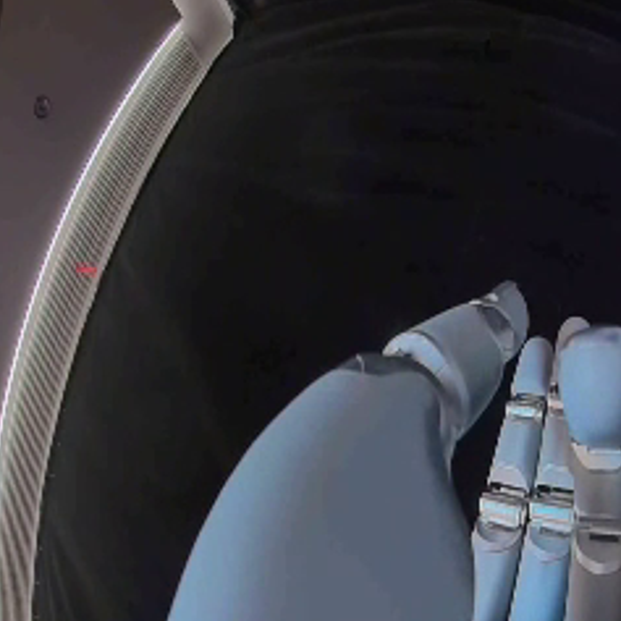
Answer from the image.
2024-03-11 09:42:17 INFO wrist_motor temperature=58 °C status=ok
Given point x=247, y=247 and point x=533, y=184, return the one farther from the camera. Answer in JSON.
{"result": "point x=247, y=247"}
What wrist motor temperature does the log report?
The log reports a wrist motor temperature of 58 °C.
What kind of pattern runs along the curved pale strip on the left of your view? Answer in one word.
Stripes
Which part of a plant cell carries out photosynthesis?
The chloroplast
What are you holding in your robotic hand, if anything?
Nothing that can be seen
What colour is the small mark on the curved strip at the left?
The small mark is red.
